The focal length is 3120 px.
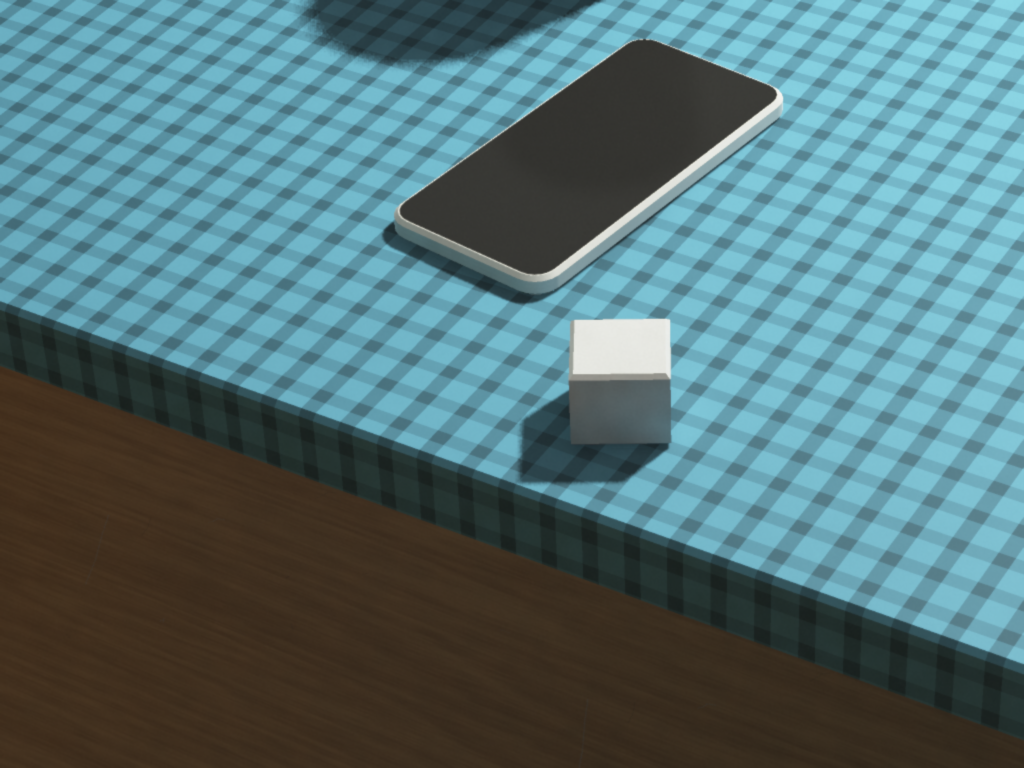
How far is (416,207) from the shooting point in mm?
1086

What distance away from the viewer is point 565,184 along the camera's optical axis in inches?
43.04

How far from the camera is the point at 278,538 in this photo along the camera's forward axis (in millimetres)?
1995

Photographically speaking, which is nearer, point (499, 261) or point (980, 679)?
point (980, 679)

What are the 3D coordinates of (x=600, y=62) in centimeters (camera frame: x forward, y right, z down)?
(115.5, 3.3, -11.9)

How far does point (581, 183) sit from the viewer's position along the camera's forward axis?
43.05 inches

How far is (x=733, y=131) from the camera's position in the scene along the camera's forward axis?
1.115 metres

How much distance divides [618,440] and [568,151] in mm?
157

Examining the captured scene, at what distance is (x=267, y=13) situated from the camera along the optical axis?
1.207 meters

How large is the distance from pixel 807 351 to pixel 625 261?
7.9 centimetres

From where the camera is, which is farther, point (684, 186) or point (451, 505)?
point (684, 186)

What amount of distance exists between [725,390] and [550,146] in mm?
144

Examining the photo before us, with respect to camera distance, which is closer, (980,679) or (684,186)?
(980,679)

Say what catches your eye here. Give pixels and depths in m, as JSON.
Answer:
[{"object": "block", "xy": [620, 381], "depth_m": 0.975}]

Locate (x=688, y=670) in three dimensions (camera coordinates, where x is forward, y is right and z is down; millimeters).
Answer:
(1884, 107, 173)

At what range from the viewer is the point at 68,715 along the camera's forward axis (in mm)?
1875

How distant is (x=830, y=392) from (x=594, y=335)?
0.266 feet

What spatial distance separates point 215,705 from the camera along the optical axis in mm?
1877
